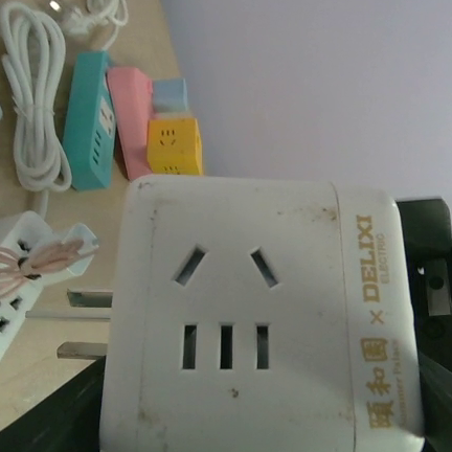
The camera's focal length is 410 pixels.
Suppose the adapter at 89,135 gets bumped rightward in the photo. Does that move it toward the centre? yes
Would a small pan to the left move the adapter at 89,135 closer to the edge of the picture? no
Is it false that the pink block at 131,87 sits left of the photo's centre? no
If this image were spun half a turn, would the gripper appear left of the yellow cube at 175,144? yes
